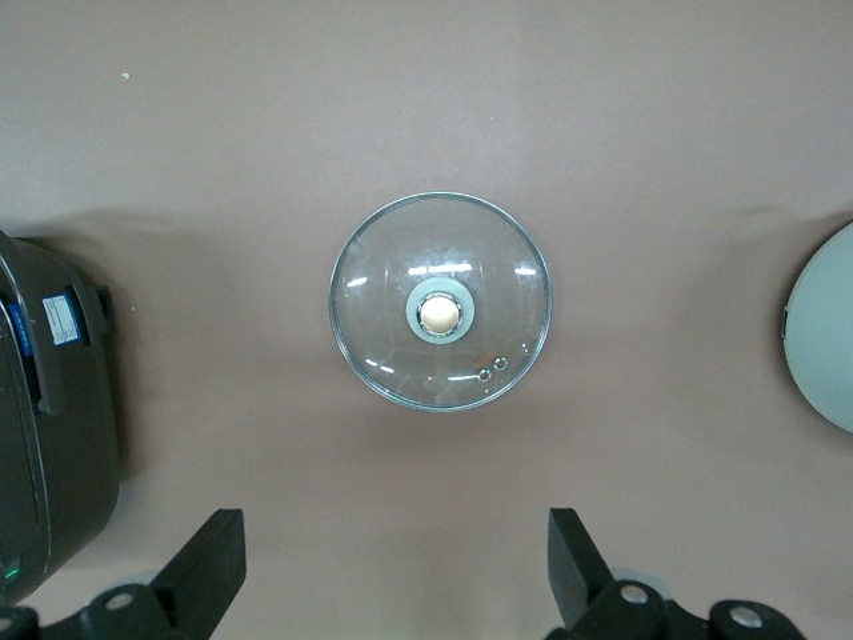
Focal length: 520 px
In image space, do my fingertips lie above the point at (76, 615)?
yes
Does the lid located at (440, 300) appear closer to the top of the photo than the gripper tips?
yes
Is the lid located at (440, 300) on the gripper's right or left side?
right
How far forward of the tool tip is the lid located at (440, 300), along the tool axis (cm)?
35.5 cm
